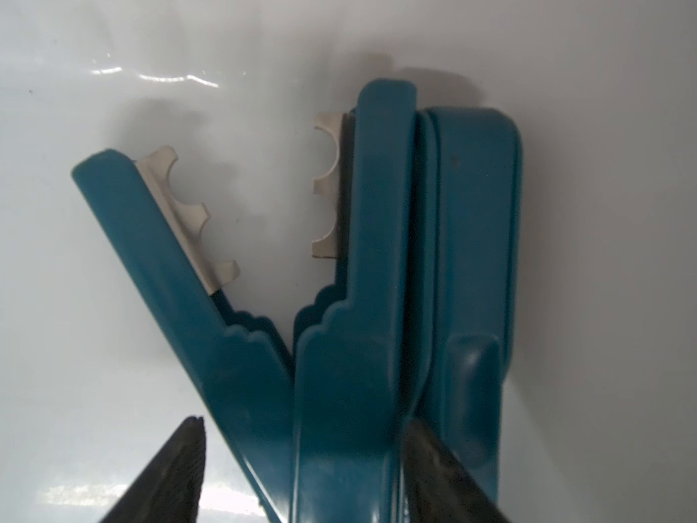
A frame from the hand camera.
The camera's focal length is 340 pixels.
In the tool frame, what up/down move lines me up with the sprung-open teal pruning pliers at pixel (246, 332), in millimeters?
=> The gripper should go 22 millimeters up.
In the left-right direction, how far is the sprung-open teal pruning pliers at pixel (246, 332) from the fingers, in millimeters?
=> Probably 16 millimeters to the left.
